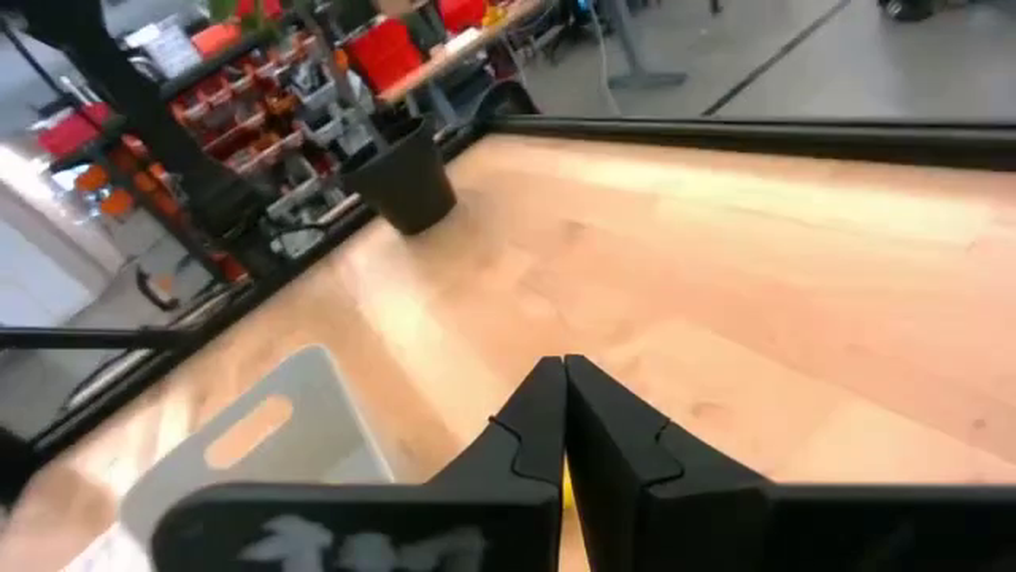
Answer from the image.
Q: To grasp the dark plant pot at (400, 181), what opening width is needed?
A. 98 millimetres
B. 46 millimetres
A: A
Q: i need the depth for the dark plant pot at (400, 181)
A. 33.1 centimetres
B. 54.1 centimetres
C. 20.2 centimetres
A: B
